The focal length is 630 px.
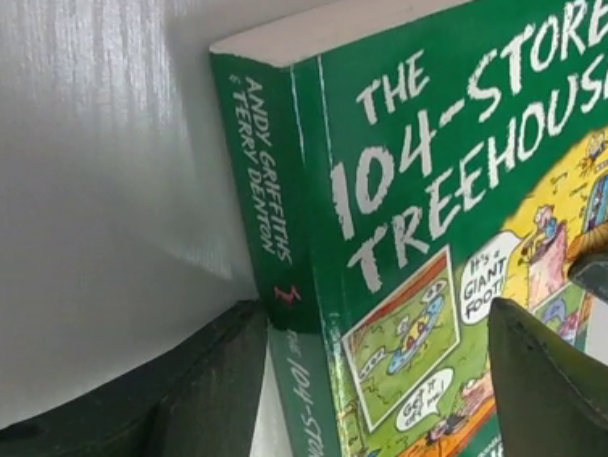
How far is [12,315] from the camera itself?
116 millimetres

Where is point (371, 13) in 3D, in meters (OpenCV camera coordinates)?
(0.014, -0.043, 0.125)

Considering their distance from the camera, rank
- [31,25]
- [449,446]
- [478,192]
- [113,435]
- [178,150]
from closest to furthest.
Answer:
[113,435]
[31,25]
[178,150]
[478,192]
[449,446]

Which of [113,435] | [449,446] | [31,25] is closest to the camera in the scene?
[113,435]

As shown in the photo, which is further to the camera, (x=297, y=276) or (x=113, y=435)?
(x=297, y=276)

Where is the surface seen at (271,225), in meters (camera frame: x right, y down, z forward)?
(-0.006, -0.001, 0.131)

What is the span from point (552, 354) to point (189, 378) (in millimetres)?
59

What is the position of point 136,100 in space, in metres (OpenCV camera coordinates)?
(-0.030, -0.023, 0.116)

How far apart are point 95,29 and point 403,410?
12.3 cm

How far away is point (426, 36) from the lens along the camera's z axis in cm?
12.2

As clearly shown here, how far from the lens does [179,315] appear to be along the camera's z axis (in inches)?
5.51

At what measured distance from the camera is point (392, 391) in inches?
6.52

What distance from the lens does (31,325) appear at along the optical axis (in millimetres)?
119

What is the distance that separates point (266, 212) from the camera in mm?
130

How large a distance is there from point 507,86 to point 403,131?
36mm

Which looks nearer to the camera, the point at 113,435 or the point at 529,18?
the point at 113,435

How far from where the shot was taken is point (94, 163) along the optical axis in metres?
0.115

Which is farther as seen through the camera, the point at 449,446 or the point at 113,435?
the point at 449,446

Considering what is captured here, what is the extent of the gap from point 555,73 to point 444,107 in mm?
45

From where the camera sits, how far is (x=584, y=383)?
0.290 ft

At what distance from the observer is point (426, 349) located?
0.556 feet

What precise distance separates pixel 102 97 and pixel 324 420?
0.305 ft

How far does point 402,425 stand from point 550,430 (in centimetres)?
9.0
